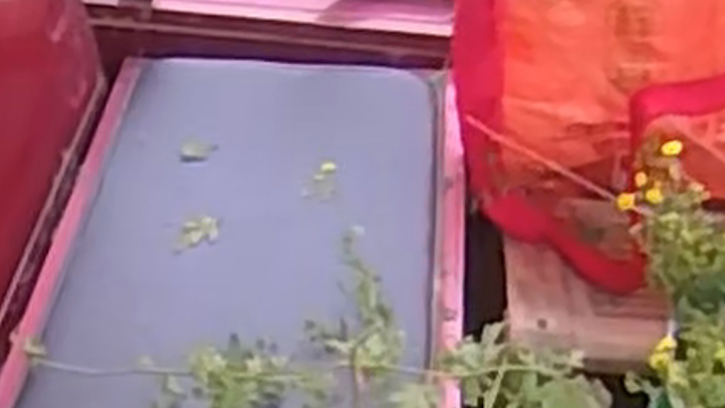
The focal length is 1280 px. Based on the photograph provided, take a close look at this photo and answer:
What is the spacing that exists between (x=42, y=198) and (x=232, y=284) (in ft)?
0.695

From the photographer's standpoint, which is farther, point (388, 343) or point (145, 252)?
point (145, 252)

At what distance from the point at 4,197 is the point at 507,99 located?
0.430 metres

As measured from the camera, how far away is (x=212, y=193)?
1.013m

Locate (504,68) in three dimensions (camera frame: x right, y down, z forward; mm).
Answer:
(115, -112, 1063)

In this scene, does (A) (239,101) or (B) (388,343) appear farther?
(A) (239,101)

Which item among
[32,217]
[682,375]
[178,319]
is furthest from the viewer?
[32,217]

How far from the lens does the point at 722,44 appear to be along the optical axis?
1.007 metres

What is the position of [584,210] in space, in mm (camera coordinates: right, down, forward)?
(196, 5, 1173)

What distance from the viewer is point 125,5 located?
45.96 inches

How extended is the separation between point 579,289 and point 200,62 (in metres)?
0.386

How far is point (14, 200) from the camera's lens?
1058mm

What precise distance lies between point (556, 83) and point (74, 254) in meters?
0.408

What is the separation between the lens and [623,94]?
3.432ft

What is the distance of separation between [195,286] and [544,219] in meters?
0.332

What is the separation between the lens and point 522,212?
1.119 metres

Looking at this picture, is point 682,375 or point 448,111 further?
point 448,111

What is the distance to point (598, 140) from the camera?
1084mm

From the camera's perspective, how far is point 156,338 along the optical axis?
3.032ft

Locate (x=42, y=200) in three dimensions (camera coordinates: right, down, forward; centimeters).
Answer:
(-26.8, -0.2, 105.9)

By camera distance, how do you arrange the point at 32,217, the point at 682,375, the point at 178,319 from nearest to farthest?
1. the point at 682,375
2. the point at 178,319
3. the point at 32,217

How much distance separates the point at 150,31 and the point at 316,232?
32.3cm

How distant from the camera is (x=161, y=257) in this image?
0.965 meters
